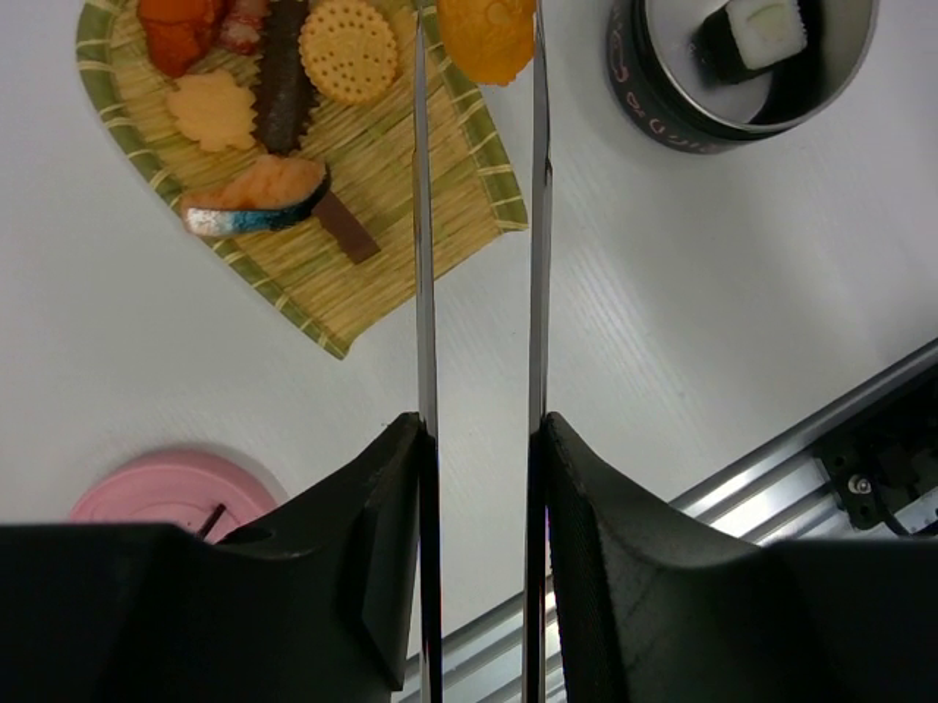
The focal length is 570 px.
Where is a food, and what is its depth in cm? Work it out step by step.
Location: (346, 43)
Edge pixels: (301, 52), (397, 52)
Span in the image = 397 - 301 = 96 px
Actual span ≈ 4.8 cm
Depth = focal length · actual span / span in the image = 570 · 4.8 / 96 = 28.5 cm
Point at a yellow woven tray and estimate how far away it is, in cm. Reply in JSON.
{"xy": [333, 299], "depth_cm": 30.1}
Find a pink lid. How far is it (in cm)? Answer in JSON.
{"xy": [167, 486], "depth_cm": 31.2}
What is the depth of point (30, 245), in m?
0.305
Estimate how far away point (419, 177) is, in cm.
30.1
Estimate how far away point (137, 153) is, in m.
0.274
